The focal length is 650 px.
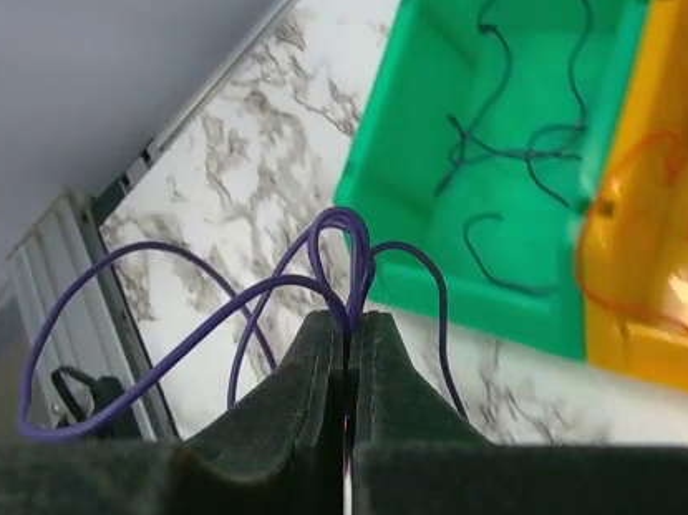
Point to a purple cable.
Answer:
[340, 234]

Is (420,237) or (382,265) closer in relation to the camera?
(382,265)

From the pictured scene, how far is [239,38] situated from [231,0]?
1.37 inches

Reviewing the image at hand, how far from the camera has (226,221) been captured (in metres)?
0.465

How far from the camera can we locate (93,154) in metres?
0.575

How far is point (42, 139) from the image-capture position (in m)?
0.543

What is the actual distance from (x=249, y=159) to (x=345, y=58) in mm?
99

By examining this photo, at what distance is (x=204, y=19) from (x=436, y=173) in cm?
28.1

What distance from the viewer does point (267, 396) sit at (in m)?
0.095

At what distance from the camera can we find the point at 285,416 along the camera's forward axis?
0.283 ft

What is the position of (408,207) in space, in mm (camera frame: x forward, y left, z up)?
(341, -34, 26)

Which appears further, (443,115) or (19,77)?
(19,77)

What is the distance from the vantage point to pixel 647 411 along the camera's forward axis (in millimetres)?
282

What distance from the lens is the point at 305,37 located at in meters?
0.466

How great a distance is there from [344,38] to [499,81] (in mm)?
132

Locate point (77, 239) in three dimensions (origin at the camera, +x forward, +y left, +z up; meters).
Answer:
(0.569, 0.228, 0.016)

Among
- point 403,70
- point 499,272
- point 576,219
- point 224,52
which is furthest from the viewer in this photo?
point 224,52

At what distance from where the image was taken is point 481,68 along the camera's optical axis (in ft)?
1.186
